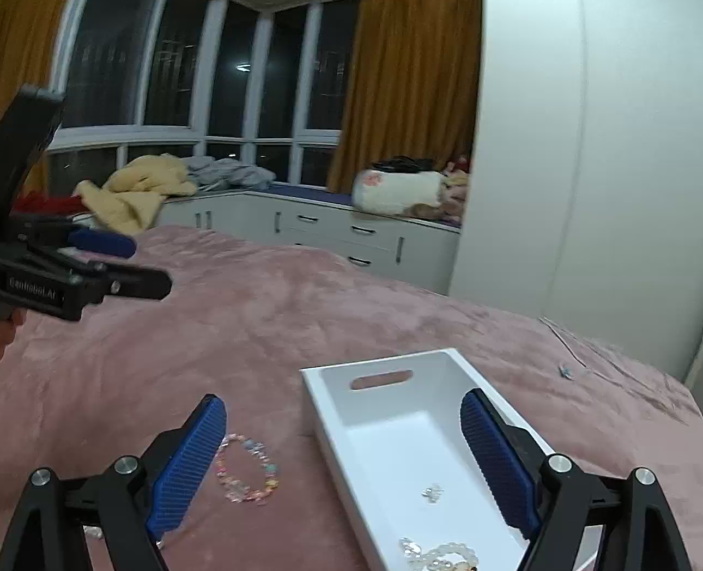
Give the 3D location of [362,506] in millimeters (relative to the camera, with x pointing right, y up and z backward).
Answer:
(8, -147, -188)

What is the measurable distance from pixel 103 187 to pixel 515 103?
6.492 ft

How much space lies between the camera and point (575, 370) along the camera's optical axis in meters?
0.498

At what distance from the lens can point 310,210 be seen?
74.10 inches

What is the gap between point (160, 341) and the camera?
418 millimetres

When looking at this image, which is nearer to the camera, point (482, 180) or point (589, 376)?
point (589, 376)

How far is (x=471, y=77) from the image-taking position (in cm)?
163.6

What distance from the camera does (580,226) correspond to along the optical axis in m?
1.002

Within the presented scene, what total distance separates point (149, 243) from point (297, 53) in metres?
2.332

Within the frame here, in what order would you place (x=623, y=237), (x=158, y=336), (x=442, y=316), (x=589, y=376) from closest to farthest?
(x=158, y=336) < (x=589, y=376) < (x=442, y=316) < (x=623, y=237)

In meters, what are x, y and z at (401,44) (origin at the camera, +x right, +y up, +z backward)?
(0.339, 1.618, -1.797)

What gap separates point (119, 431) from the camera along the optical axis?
279mm

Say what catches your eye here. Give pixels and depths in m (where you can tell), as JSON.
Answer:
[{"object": "small earring", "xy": [433, 491], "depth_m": 0.297}, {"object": "clear pendant", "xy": [409, 546]}, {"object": "thin necklace", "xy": [570, 368]}, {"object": "pearl bracelet", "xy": [448, 570]}]

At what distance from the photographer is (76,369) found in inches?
12.48

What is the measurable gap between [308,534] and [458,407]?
0.709 ft

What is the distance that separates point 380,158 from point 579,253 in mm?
1417

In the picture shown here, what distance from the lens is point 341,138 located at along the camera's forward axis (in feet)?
7.144

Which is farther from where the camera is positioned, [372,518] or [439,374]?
[439,374]
